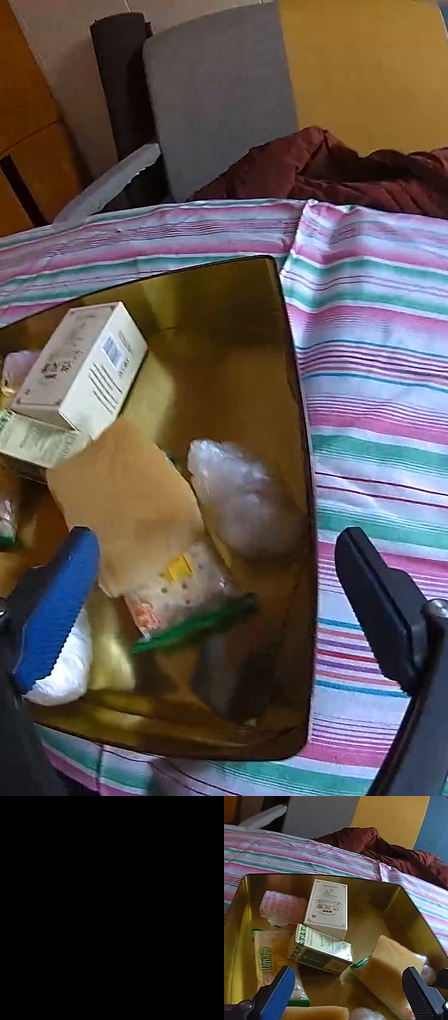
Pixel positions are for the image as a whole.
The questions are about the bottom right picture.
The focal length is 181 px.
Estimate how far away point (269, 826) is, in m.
0.900
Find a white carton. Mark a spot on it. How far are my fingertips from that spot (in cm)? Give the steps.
Where the fingertips would meet: pixel (347, 966), depth ≈ 13.1 cm
White carton: pixel (327, 912), depth ≈ 22.6 cm
Forward = object depth − fingertip depth = 22.6 − 13.1 = 9.5 cm
Right of the fingertips ≈ -2.5 cm
Down from the fingertips ≈ -4.3 cm
Total distance = √(forward² + right² + down²) = √(9.5² + (-2.5)² + (-4.3)²) = 10.7 cm
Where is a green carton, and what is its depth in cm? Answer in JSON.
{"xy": [321, 951], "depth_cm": 19.0}
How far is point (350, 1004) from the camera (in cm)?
19.9
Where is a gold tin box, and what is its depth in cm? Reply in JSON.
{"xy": [411, 905], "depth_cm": 30.0}
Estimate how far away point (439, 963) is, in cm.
23.5
